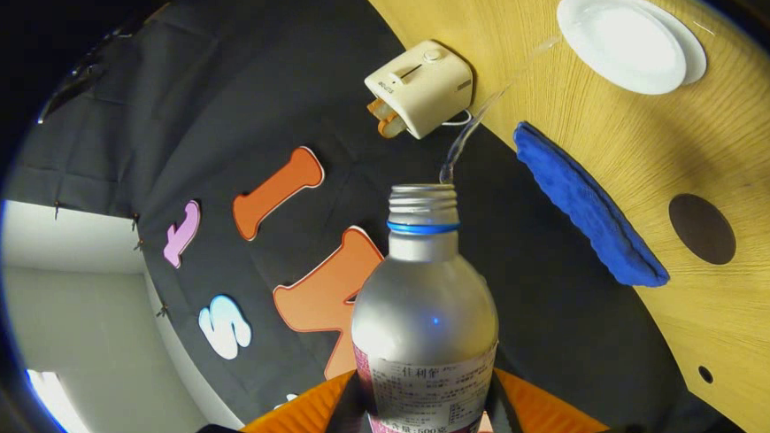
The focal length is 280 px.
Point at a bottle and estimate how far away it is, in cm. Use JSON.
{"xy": [426, 321], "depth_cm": 9.3}
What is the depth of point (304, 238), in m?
0.582
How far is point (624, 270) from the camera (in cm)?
33.7
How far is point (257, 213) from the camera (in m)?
0.613
